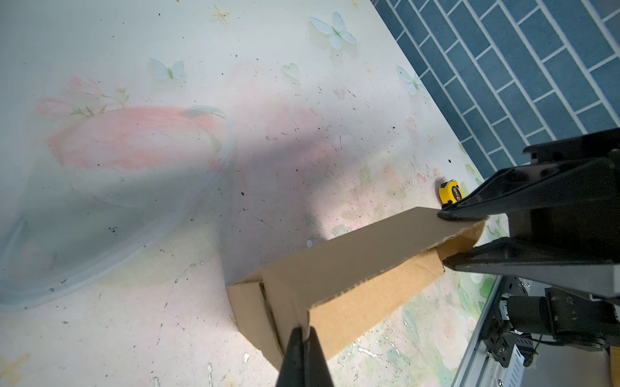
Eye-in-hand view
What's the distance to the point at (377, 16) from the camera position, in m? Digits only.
0.57
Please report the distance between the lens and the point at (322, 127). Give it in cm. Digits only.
38
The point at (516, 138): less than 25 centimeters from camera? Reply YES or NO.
NO.
